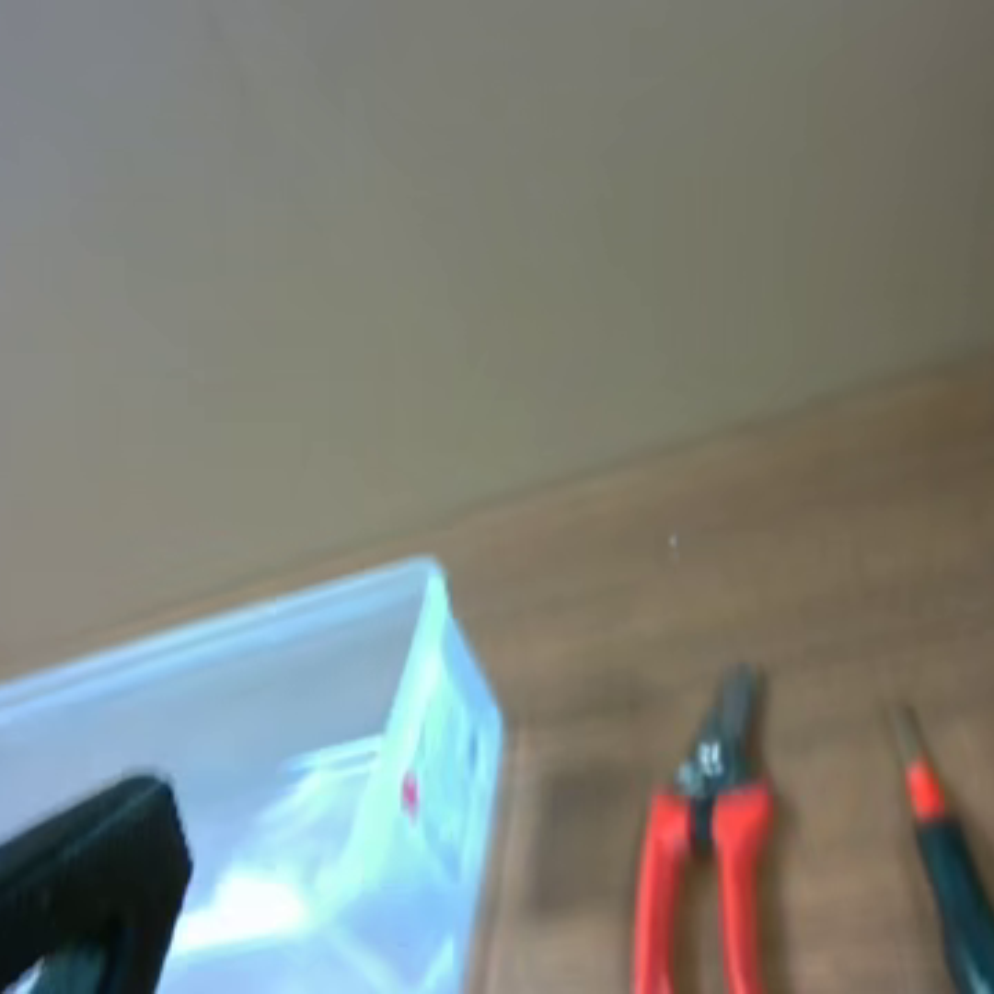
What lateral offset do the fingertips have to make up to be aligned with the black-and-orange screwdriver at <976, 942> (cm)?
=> Estimate: 11.1 cm to the right.
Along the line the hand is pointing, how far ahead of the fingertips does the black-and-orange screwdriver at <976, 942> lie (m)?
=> Something like 0.125 m.
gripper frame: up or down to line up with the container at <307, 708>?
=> The gripper should go down.
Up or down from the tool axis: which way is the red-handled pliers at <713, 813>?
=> The gripper should go down.
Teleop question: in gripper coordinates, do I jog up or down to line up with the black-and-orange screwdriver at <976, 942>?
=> The gripper should go down.
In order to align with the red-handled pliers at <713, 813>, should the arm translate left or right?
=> Right!
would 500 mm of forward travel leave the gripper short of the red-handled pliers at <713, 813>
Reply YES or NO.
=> NO
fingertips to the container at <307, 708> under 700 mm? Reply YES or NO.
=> YES
